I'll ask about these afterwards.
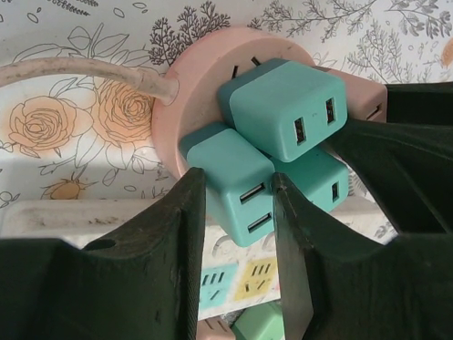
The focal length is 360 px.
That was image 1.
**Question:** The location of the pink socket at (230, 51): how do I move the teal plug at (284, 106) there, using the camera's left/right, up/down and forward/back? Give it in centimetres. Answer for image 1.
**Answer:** 2.2 left; 2.7 up; 2.4 forward

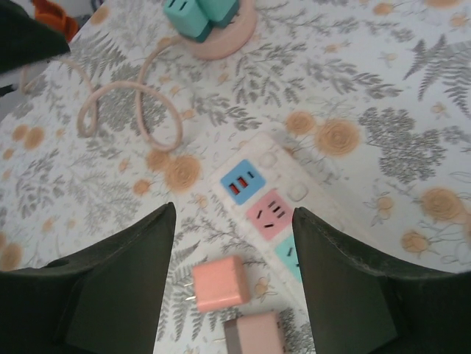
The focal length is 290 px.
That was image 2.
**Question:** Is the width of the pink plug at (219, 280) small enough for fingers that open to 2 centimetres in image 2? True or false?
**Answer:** false

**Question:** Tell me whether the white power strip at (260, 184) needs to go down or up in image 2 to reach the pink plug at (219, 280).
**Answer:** down

